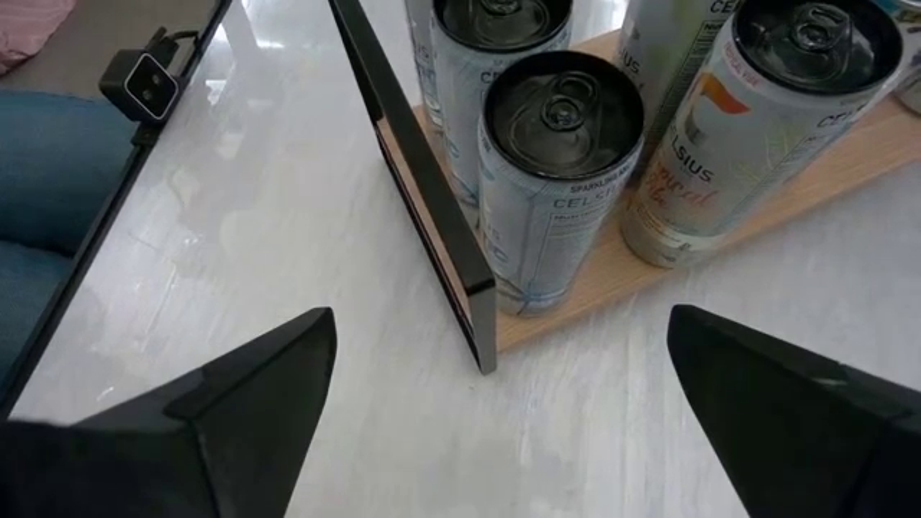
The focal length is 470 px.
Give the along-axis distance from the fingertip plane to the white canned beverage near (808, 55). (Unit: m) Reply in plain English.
In the pointing direction, the distance still to close between the jaws and the white canned beverage near (808, 55) is 0.082 m.
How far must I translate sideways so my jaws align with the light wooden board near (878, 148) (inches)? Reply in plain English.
The off-center distance of the light wooden board near (878, 148) from the gripper centerline is 11.3 in right.
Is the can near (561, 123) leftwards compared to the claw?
No.
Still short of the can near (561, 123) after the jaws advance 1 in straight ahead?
Yes.
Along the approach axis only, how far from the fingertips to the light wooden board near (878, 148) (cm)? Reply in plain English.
The approach depth from the fingertips to the light wooden board near (878, 148) is about 24.1 cm.
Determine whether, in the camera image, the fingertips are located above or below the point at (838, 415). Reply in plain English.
In the camera image, the fingertips are above the point at (838, 415).
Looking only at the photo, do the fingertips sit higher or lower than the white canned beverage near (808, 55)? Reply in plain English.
In the photo, the fingertips appear lower than the white canned beverage near (808, 55).
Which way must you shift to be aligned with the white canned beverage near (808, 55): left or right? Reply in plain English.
To grasp the white canned beverage near (808, 55), the jaws have to slide right.
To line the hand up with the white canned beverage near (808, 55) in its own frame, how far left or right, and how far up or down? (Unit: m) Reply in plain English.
In the gripper's frame, pointing the fingers straight at the white canned beverage near (808, 55) calls for a shift of 0.112 m right and 0.066 m up.
